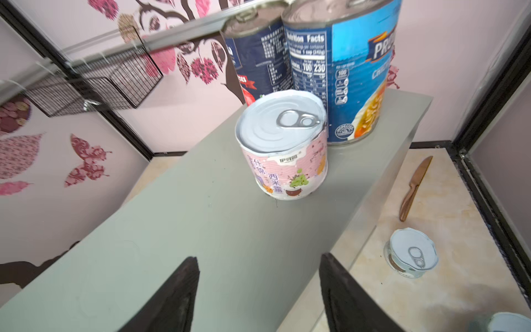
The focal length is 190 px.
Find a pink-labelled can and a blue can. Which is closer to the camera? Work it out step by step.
Pink-labelled can: pixel (281, 126), depth ≈ 14.6 cm
Blue can: pixel (340, 33), depth ≈ 12.1 cm
Compare the depths: 12.1 < 14.6
Closer to the camera: blue can
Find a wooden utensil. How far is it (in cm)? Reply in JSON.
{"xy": [419, 173], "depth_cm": 50.0}
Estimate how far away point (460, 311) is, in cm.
33.5
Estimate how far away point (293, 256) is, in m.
0.144
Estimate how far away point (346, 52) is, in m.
0.128
